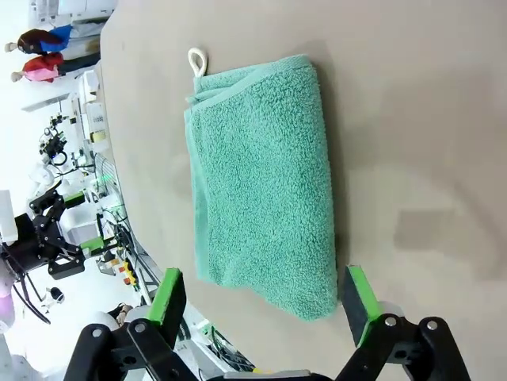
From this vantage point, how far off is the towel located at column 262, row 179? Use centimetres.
Roughly 20.6 centimetres.

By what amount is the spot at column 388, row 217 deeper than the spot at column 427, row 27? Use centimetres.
Roughly 5.4 centimetres.

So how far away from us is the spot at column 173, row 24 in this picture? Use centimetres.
Roughly 28.5 centimetres.

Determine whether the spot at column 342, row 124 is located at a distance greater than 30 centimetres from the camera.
Nope.

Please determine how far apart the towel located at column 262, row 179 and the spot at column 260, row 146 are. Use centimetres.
Roughly 2.5 centimetres.

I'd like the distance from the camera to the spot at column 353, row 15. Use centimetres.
Roughly 13.3 centimetres.

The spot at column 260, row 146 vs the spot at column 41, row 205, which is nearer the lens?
The spot at column 260, row 146.

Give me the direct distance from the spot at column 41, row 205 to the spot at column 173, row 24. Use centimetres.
Roughly 36.1 centimetres.

